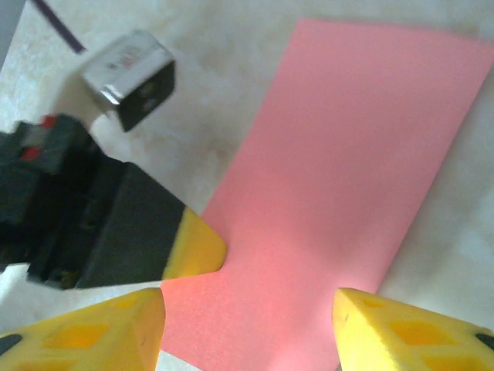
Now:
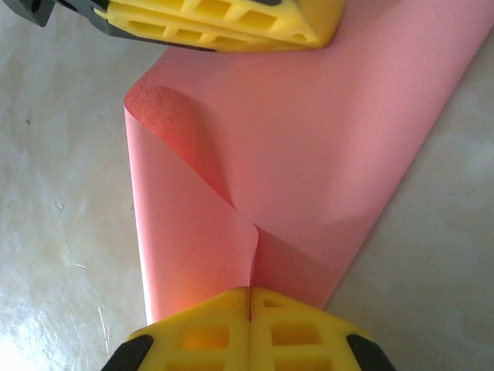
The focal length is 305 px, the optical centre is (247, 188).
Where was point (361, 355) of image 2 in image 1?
on the gripper
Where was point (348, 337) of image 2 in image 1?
on the gripper
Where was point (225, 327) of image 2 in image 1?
on the gripper
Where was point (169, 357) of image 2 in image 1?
on the gripper
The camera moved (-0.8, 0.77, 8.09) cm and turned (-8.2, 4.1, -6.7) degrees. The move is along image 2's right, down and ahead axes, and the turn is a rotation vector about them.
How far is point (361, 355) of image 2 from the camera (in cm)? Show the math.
In image 1: it moves with the camera, so can't triangulate
Depth ≈ 5.6 cm
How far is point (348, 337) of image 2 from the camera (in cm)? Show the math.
In image 1: it moves with the camera, so can't triangulate
Depth ≈ 6.3 cm
